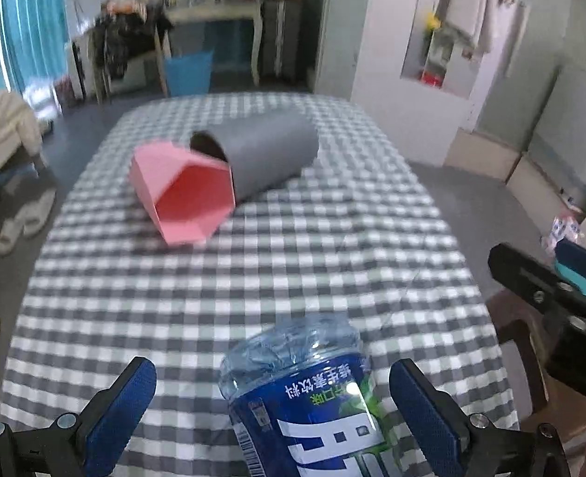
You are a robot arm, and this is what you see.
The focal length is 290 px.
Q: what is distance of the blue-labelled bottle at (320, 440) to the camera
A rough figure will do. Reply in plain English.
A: 3 in, roughly.
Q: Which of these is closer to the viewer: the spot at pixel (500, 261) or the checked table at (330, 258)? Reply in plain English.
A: The spot at pixel (500, 261) is the nearer one.
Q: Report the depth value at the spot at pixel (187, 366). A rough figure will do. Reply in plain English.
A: It's about 6 in away.
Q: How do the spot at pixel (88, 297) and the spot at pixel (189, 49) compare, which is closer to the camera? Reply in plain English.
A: The spot at pixel (88, 297) is closest.
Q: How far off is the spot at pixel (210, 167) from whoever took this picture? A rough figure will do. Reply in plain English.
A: The camera is 7 in from the spot at pixel (210, 167).
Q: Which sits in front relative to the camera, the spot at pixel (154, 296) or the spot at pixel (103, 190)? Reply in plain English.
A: The spot at pixel (154, 296) is in front.
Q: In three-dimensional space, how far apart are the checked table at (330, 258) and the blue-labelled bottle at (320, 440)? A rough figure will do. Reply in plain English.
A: Approximately 6 in.
